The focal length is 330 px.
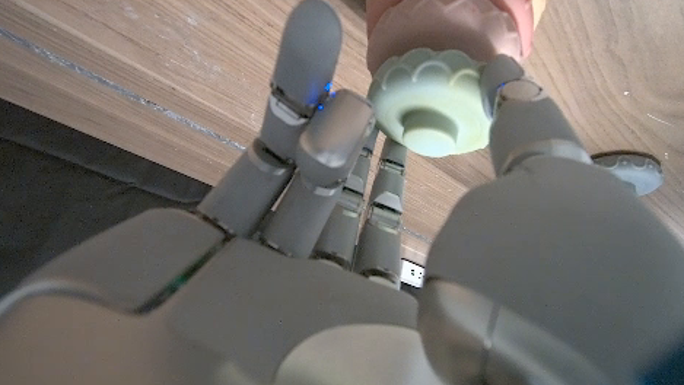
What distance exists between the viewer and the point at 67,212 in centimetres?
54.3

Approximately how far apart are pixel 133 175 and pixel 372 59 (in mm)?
596

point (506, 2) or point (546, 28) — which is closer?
point (506, 2)

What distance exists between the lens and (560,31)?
0.178 metres

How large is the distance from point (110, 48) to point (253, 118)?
0.141m

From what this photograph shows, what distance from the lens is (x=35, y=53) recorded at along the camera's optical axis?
1.202 feet

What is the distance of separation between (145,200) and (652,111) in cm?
69.7

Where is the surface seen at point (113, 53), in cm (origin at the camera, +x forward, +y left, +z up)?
(32.6, 22.2, 12.6)

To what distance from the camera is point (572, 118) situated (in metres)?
0.239

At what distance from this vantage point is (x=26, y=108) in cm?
52.5

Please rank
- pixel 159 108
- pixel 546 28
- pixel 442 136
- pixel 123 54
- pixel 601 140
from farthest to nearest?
pixel 159 108 → pixel 123 54 → pixel 601 140 → pixel 546 28 → pixel 442 136

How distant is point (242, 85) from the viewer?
1.037 ft

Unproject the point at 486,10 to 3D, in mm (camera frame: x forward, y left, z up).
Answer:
(129, -59, 69)

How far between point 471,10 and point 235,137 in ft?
1.187

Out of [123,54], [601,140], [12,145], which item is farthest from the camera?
[12,145]

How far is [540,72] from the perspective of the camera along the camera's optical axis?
0.208m

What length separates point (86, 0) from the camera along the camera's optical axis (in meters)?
0.266

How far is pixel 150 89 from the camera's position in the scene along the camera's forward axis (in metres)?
0.373

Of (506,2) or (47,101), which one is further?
(47,101)

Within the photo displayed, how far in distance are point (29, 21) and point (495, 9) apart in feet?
1.320

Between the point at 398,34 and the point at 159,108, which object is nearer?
the point at 398,34

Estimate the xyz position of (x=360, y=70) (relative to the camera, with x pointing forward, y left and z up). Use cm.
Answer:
(25.2, -1.5, 8.8)

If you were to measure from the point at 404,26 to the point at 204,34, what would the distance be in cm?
19.2
